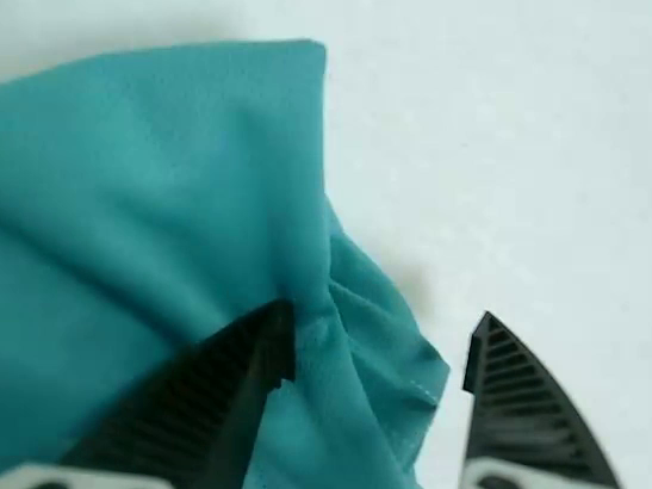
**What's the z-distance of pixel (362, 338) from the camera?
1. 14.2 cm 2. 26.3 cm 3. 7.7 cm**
1. 14.2 cm

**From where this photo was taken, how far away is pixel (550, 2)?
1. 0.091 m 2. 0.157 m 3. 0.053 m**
2. 0.157 m

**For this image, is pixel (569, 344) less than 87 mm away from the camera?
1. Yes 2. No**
2. No

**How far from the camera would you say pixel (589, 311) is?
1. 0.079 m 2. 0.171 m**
2. 0.171 m

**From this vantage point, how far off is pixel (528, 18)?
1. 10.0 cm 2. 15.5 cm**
2. 15.5 cm

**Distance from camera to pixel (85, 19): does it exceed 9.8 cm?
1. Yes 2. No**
1. Yes

